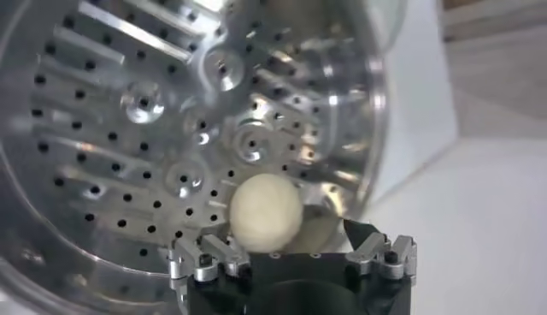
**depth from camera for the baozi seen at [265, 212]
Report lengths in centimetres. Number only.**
24.9

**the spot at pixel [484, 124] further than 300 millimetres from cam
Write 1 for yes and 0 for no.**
1

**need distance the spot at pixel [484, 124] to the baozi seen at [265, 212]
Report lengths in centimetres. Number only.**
65.3

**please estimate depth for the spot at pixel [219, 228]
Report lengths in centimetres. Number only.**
28.3

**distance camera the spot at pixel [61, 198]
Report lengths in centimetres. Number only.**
22.0

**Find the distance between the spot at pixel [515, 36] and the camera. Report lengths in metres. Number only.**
1.004

